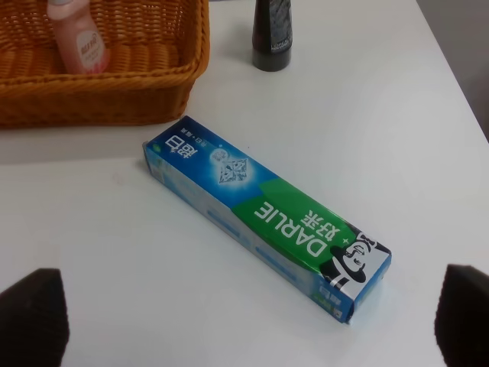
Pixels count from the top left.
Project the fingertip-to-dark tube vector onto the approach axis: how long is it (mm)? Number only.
441
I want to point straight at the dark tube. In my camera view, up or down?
up
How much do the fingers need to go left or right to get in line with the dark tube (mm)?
right: 30
